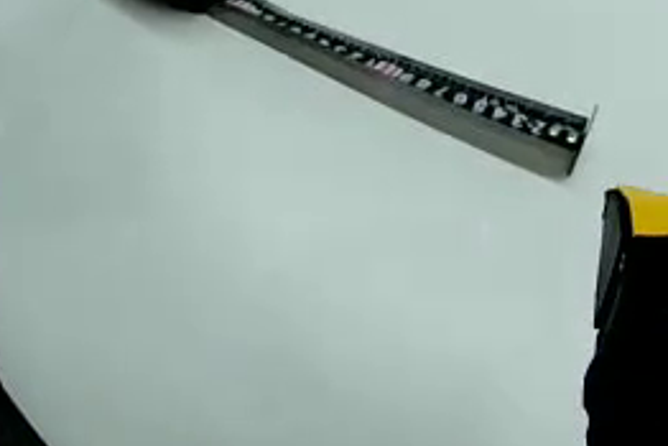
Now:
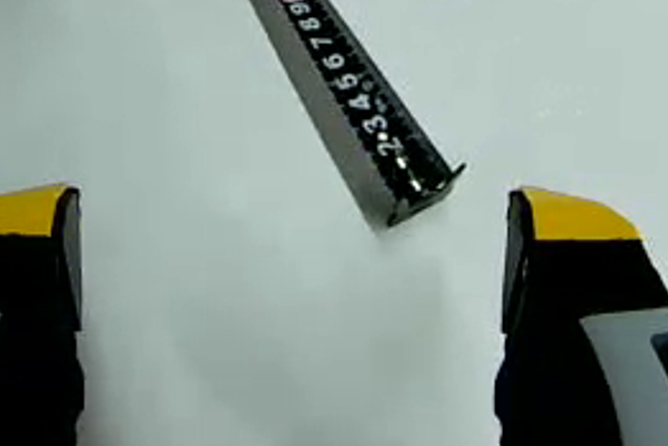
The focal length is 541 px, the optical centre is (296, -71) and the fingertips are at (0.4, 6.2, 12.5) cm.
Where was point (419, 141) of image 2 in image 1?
[553, 114]
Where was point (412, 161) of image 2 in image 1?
[560, 127]
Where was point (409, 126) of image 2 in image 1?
[540, 109]
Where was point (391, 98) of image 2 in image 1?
[516, 99]
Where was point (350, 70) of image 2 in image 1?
[475, 98]
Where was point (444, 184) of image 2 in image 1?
[585, 129]
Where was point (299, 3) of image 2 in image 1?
[403, 75]
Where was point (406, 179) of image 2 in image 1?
[565, 139]
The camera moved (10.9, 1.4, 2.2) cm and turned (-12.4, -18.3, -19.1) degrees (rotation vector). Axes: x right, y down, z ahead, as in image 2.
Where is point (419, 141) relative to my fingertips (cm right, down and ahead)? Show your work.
Match in image 1: (553, 114)
Lens distortion: too large to triangulate
Estimated depth: about 16.4 cm
Right of the camera: about 4.0 cm
Down from the camera: about 6.9 cm
Offset = (right, down, depth) - fingertips = (4.0, 6.9, 16.4) - (0.4, 6.2, 12.5) = (3.6, 0.7, 3.9) cm
Would the fingertips close on that exact spot? no
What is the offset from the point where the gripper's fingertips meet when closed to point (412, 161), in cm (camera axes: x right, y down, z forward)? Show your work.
Match in image 1: (560, 127)
Lens distortion: too large to triangulate
Estimated depth: about 15.8 cm
Right of the camera: about 3.7 cm
Down from the camera: about 7.4 cm
Offset = (right, down, depth) - fingertips = (3.7, 7.4, 15.8) - (0.4, 6.2, 12.5) = (3.3, 1.2, 3.3) cm
Would the fingertips close on that exact spot? no
